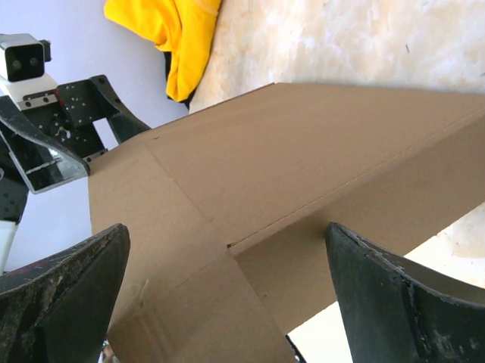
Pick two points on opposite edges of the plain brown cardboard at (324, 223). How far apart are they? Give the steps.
Actual size ≈ 22.0 cm
Opposite edges: (92, 223), (451, 223)
Apparent size = 451 - 92 = 359 px
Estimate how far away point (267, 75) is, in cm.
46.5
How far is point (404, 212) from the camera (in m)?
0.17
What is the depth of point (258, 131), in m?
0.25
